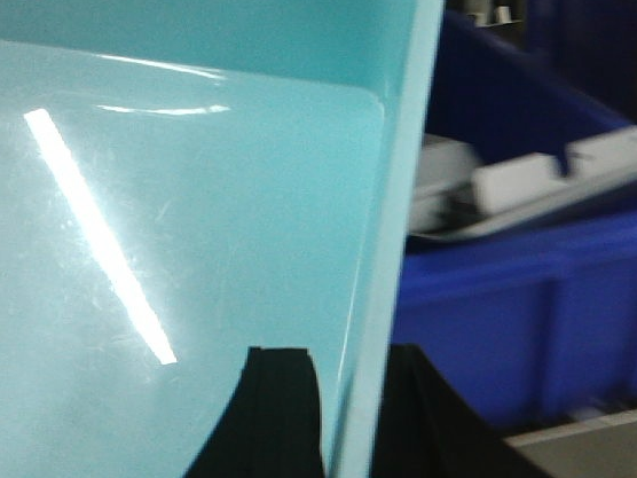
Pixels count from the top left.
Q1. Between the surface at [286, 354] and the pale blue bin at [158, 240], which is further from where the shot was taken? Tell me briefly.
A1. the pale blue bin at [158, 240]

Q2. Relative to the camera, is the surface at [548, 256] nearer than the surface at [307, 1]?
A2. nope

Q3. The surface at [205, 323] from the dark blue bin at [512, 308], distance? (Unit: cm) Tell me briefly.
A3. It comes to 23.3 centimetres.

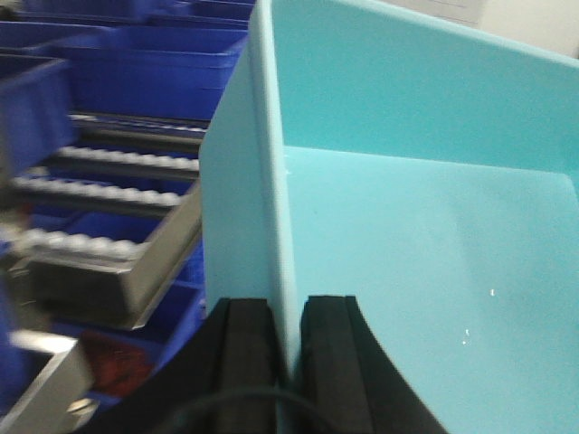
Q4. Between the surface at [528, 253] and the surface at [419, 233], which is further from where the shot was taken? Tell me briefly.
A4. the surface at [528, 253]

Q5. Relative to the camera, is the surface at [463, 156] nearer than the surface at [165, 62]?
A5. yep

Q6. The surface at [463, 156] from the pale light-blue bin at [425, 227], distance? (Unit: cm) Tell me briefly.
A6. It comes to 6.3 centimetres.

